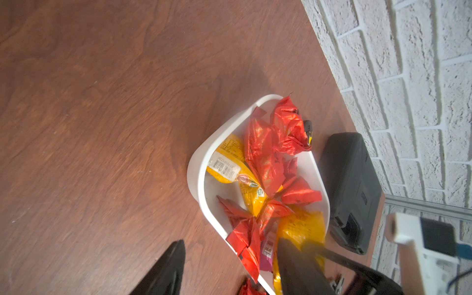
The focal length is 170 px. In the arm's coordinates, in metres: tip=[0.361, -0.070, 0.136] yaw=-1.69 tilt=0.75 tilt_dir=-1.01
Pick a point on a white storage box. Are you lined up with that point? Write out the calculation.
White storage box: at (199, 178)
Where the gripper would land if it went straight down: (171, 194)
Error right in the image ≈ 0.005 m
Error up in the image ≈ 0.027 m
Image right, in the arm's axes = (cos(yaw), sin(yaw)) = (cos(-1.69), sin(-1.69)) = (-0.119, -0.993)
Image up, in the arm's axes = (-sin(yaw), cos(yaw)) = (0.993, -0.119)
Move = error right × image right + error up × image up = 0.005 × (-0.119, -0.993) + 0.027 × (0.993, -0.119) = (0.026, -0.008) m
New position = tip + move = (0.361, -0.070) + (0.026, -0.008) = (0.387, -0.078) m
Distance to move = √(0.026² + (-0.008)²) = 0.027 m
Lined up (within 0.02 m)? 0.027 ≥ 0.02, so no
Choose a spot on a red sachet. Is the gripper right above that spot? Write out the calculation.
Red sachet: at (286, 119)
Where the gripper would land if it went straight down: (171, 194)
Error right in the image ≈ 0.102 m
Error up in the image ≈ 0.082 m
Image right, in the arm's axes = (cos(yaw), sin(yaw)) = (cos(-1.69), sin(-1.69)) = (-0.119, -0.993)
Image up, in the arm's axes = (-sin(yaw), cos(yaw)) = (0.993, -0.119)
Move = error right × image right + error up × image up = 0.102 × (-0.119, -0.993) + 0.082 × (0.993, -0.119) = (0.069, -0.111) m
New position = tip + move = (0.361, -0.070) + (0.069, -0.111) = (0.430, -0.181) m
Distance to move = √(0.069² + (-0.111)²) = 0.131 m
Lined up (within 0.02 m)? 0.131 ≥ 0.02, so no
